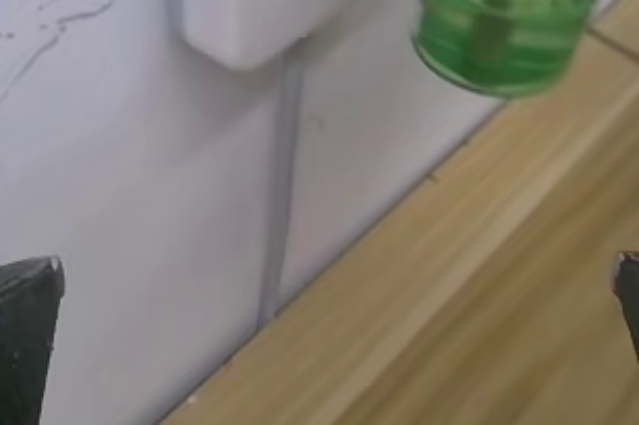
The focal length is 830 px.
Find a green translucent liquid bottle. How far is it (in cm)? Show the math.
Location: (496, 32)
Edge pixels: (422, 5), (574, 49)
Apparent span = √((574 - 422)² + (49 - 5)²) = 158 px
True span ≈ 3.8 cm
Depth = focal length × true span / apparent span = 830 × 3.8 / 158 = 20.0 cm
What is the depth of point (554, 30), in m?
0.188
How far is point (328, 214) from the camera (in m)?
0.379
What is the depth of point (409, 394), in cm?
35.8
